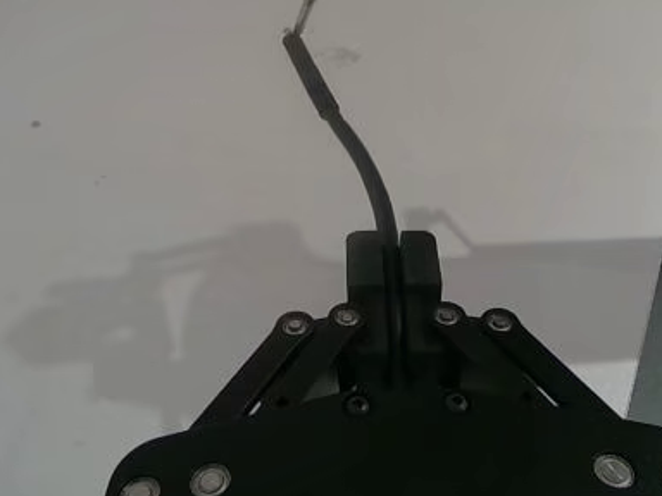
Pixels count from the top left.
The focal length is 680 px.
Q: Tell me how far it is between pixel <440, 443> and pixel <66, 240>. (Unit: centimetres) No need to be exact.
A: 28
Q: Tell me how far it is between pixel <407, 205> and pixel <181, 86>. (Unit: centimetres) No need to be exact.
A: 17
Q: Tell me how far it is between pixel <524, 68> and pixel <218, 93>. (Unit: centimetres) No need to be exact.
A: 20
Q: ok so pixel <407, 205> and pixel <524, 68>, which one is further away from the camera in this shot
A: pixel <524, 68>
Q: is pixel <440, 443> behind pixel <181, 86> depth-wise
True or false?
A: false
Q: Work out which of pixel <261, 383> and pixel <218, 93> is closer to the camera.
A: pixel <261, 383>
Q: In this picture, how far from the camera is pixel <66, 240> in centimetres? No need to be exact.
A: 35
